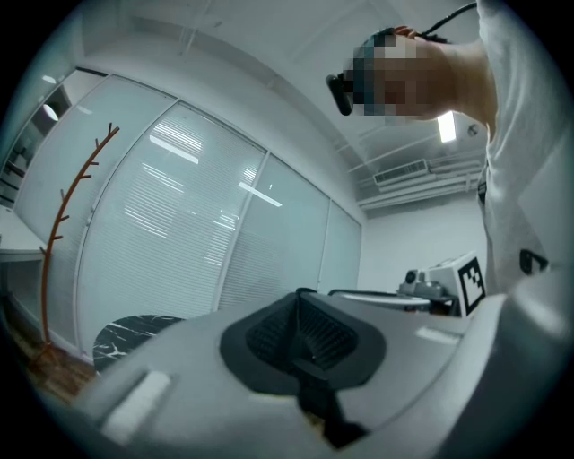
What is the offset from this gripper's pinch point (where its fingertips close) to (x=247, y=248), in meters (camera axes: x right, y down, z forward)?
(-0.370, 0.119, 1.028)

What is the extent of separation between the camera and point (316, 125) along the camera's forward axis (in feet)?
6.744

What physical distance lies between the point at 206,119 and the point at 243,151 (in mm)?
496

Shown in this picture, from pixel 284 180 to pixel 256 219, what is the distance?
61.6 cm

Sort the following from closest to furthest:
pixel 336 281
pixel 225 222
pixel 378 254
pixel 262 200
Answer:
pixel 225 222
pixel 262 200
pixel 336 281
pixel 378 254

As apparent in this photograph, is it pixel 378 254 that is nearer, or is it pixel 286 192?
pixel 286 192

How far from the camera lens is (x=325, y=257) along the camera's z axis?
1.802 meters

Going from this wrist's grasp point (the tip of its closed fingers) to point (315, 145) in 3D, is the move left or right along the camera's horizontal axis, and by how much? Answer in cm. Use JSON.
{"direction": "right", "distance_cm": 42.5}

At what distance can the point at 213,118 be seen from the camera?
1.023 metres

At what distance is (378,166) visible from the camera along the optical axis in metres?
2.271

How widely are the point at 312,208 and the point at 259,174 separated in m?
0.815

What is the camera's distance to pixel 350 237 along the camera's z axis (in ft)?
7.505

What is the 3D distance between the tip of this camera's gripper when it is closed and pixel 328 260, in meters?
1.864

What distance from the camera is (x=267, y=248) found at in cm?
127.0

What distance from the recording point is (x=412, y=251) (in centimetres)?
198.6

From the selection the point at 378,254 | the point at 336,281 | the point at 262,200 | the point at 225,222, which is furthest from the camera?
the point at 378,254

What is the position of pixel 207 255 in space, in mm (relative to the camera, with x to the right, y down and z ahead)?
(-616, 199, 929)

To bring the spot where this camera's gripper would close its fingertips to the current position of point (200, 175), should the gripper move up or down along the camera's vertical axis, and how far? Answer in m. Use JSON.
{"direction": "up", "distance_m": 0.492}

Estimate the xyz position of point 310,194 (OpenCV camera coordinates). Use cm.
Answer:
(29.4, -47.0, 177.5)

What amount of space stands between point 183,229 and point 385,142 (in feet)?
9.992

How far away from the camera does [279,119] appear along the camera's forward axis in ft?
5.262

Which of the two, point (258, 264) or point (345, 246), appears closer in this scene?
point (258, 264)

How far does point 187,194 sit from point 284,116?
5.781ft

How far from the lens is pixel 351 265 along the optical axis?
2.224 metres

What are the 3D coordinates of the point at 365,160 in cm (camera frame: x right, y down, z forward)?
(150.8, -136.2, 229.3)

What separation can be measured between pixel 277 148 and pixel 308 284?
1.709 meters
